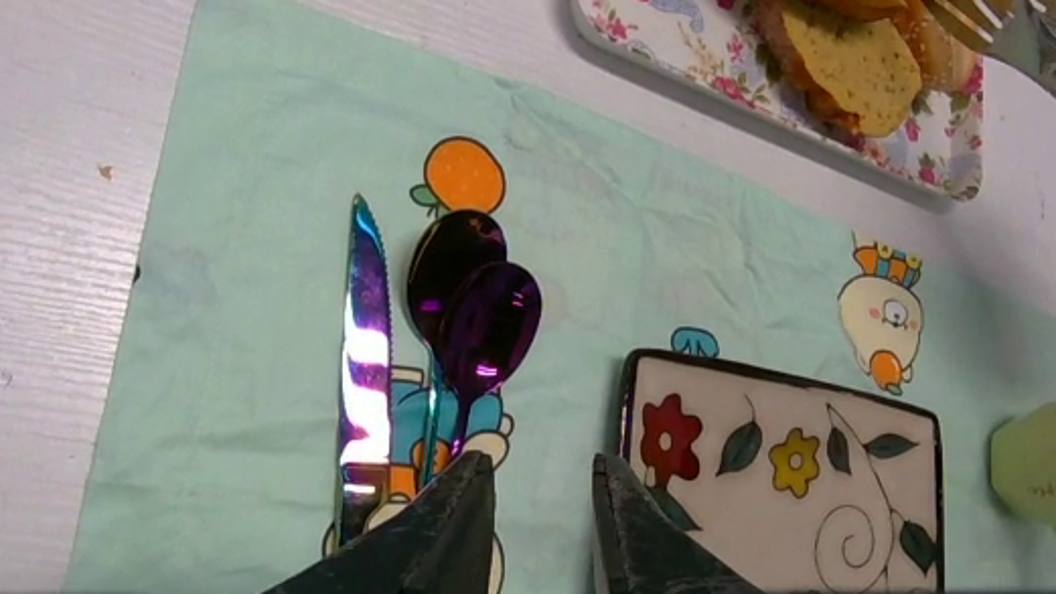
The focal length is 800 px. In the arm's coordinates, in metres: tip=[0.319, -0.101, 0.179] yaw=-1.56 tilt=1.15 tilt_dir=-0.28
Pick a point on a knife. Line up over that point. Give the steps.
Knife: at (363, 355)
Spot straight below the gripper: (316, 495)
Gap right in the image ≈ 0.014 m
Gap up in the image ≈ 0.053 m
Image right, in the arm's axes = (cos(yaw), sin(yaw)) = (cos(-1.56), sin(-1.56)) = (0.011, -1.000)
Image up, in the arm's axes = (-sin(yaw), cos(yaw)) = (1.000, 0.011)
Move = gap right × image right + gap up × image up = 0.014 × (0.011, -1.000) + 0.053 × (1.000, 0.011) = (0.053, -0.013) m
New position = tip + move = (0.319, -0.101) + (0.053, -0.013) = (0.372, -0.114) m
Distance to move = √(0.053² + (-0.013)²) = 0.055 m
Lined up to begin with (within 0.02 m)? 0.055 ≥ 0.02, so no
